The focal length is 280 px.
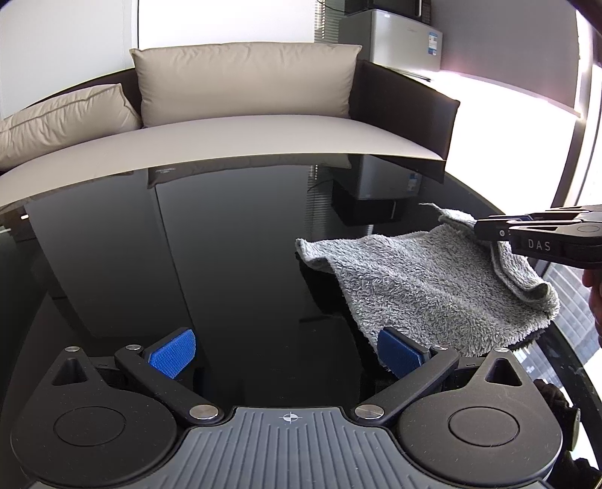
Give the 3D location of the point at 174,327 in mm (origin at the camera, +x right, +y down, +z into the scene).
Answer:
(-80, 44, 184)

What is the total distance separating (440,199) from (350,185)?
13.7 cm

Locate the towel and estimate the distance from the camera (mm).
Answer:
(433, 286), 199 mm

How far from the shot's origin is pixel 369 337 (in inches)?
6.85

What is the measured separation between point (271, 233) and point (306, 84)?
1001mm

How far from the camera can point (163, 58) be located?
2.676ft

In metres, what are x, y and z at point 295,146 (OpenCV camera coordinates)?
(0.015, -0.273, 0.613)

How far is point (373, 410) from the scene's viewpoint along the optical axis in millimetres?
63

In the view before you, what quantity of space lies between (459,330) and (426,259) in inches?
3.26

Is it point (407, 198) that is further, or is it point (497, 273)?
point (407, 198)

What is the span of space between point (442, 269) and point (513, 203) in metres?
1.266

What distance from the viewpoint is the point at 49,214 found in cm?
33.1

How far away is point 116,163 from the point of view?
0.537 m

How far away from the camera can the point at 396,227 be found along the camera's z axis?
0.289 metres

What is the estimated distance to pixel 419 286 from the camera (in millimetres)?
191

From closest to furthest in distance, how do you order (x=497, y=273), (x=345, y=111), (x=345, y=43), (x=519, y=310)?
(x=519, y=310) → (x=497, y=273) → (x=345, y=111) → (x=345, y=43)

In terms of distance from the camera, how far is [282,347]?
0.174m

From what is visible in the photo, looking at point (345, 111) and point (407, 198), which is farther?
point (345, 111)
